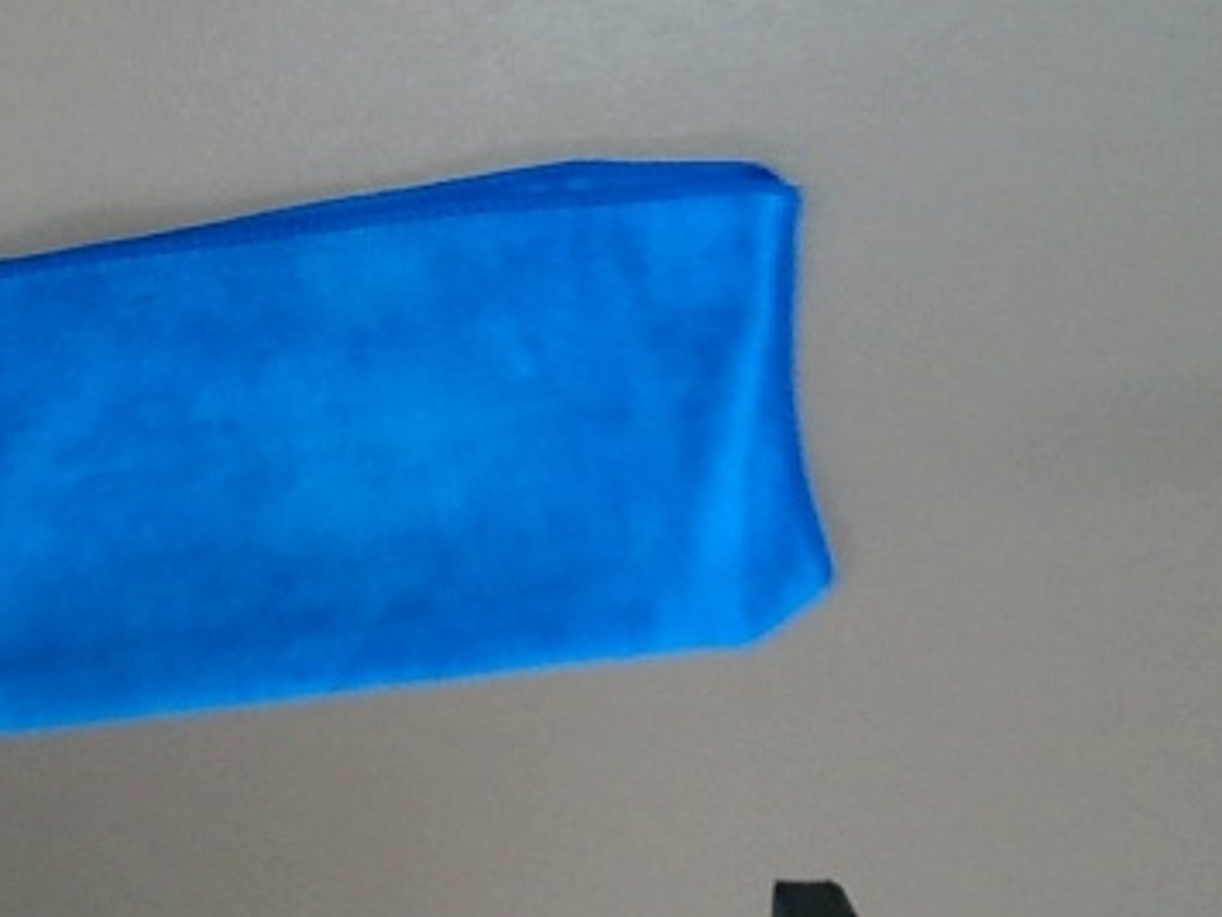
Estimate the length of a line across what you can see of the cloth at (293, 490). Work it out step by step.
Real size ≈ 14.4 cm
Opposite edges: (268, 215), (312, 690)
Apparent size = √((312 - 268)² + (690 - 215)²) = 477 px
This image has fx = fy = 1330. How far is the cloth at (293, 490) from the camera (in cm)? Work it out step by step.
Depth = focal length · real size / apparent size = 1330 · 14.4 / 477 = 40.2 cm
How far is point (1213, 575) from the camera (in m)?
0.406
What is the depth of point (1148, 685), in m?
0.414
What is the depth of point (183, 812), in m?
0.418
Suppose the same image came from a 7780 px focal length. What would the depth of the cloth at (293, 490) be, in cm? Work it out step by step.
Depth = focal length · real size / apparent size = 7780 · 14.4 / 477 = 234.9 cm
